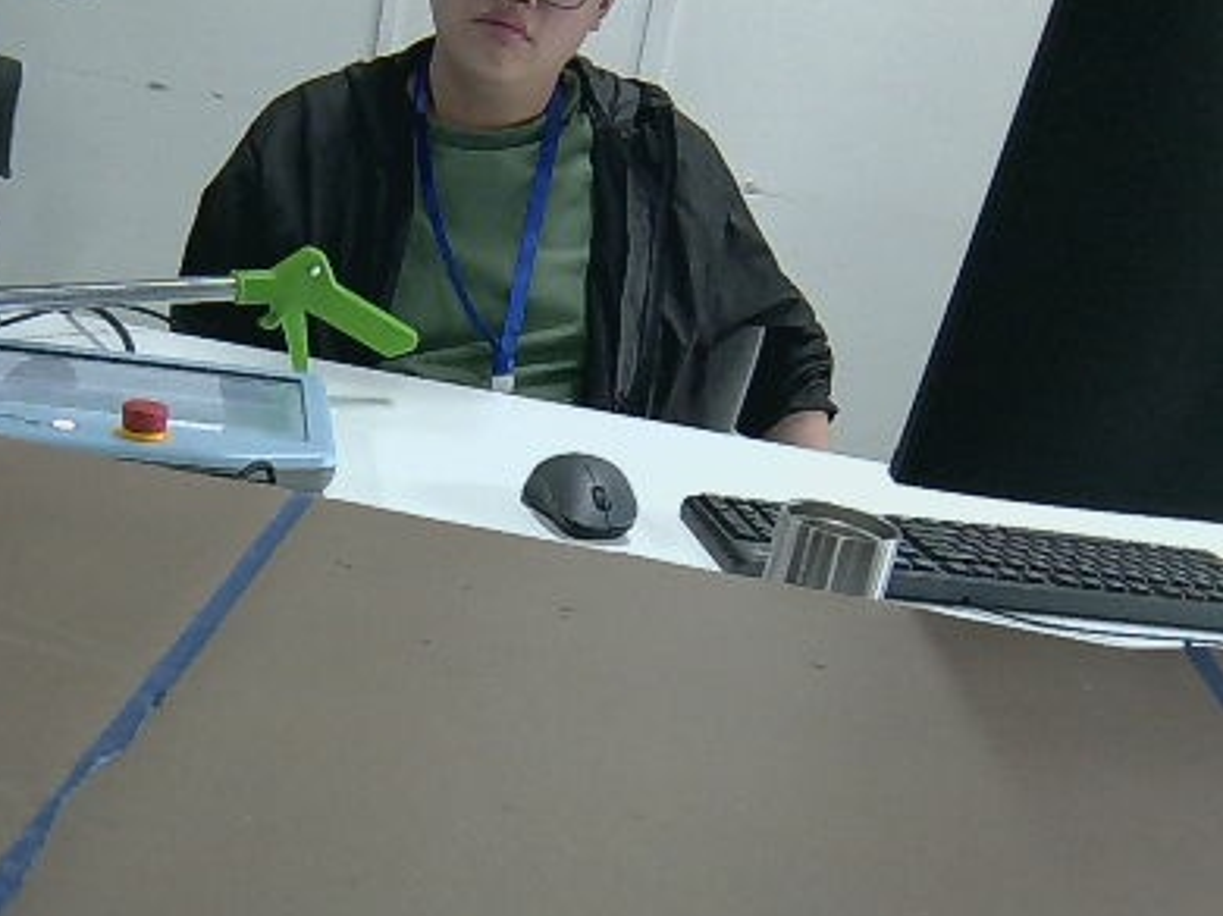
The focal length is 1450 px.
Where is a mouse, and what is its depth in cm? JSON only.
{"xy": [581, 494], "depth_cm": 99.7}
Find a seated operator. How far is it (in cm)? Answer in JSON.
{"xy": [512, 164], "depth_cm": 137.5}
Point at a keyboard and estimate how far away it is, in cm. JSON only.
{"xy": [1014, 563], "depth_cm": 102.4}
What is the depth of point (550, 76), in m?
1.362
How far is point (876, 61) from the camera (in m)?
2.327
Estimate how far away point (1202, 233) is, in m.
0.669
